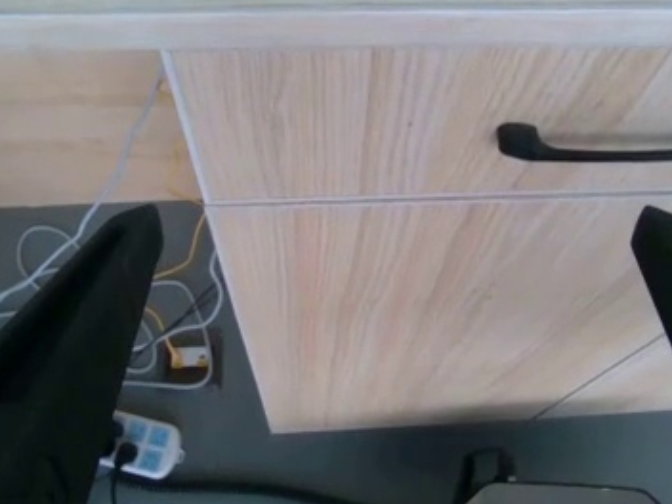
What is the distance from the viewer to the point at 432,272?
49.2cm

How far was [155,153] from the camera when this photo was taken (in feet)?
3.531

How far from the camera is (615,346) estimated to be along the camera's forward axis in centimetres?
71.3

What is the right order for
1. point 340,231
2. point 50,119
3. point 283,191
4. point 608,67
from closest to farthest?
point 608,67, point 283,191, point 340,231, point 50,119

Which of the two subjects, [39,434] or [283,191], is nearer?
[39,434]

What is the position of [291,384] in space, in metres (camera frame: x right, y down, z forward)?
(-0.052, 0.155, 0.755)

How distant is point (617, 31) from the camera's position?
272 millimetres

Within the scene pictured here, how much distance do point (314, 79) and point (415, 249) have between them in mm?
194

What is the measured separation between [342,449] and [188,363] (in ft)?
0.971

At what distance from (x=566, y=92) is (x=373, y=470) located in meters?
0.861

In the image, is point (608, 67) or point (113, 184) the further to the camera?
point (113, 184)

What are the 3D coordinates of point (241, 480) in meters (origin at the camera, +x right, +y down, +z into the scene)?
(-0.151, 0.365, 1.032)

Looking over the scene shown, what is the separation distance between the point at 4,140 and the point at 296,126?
879 mm

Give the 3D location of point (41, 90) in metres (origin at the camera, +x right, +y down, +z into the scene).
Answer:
(-0.427, -0.234, 0.936)

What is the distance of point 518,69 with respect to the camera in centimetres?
29.0

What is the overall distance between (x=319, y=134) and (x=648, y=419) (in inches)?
40.37

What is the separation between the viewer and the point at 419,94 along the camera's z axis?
0.992ft

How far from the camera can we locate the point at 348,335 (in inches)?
24.03

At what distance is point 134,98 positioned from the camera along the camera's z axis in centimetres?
95.7

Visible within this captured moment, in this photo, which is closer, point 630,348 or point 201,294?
point 630,348

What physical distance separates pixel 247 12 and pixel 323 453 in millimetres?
909

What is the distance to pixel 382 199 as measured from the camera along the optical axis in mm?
389

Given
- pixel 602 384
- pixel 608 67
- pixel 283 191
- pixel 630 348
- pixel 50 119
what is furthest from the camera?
pixel 50 119
